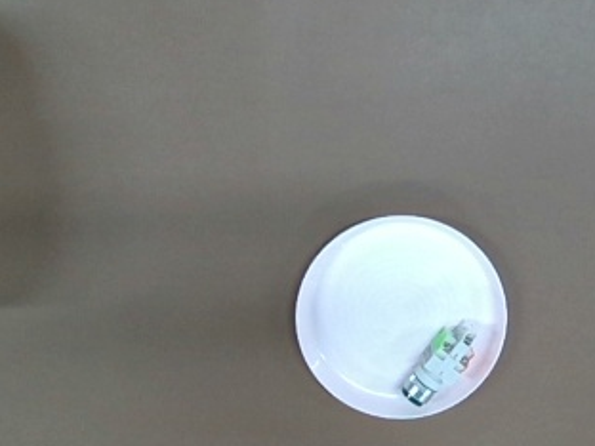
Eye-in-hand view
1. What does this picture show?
It shows a pale round plate on a plain brownish surface, with a small white, green and metallic component resting on it.
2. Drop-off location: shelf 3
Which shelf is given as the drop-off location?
The drop-off location is shelf 3.
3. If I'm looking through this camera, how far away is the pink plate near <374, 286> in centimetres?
65.2 centimetres.
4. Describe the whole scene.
A pale, round plate sits on a plain brownish-grey surface. A small component with white, green and shiny metallic parts lies near the plate's edge. The rest of the surface is mostly bare, with a dark shadowy area at the left.
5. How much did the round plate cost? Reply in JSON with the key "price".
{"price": "can't tell from the photo"}
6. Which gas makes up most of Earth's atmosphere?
Nitrogen makes up most of Earth's atmosphere.
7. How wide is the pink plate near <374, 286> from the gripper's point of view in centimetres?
18.1 centimetres.
